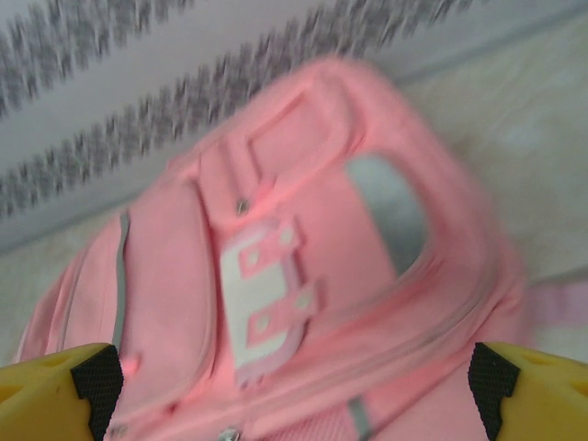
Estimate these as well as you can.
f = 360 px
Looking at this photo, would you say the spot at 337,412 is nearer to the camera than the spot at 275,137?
Yes
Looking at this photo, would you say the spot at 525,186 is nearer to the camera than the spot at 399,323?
No
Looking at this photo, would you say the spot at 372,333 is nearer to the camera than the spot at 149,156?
Yes
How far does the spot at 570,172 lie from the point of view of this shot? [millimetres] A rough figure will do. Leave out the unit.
267
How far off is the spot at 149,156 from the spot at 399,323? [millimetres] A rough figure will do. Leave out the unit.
446
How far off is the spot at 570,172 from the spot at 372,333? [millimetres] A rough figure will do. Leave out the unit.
198
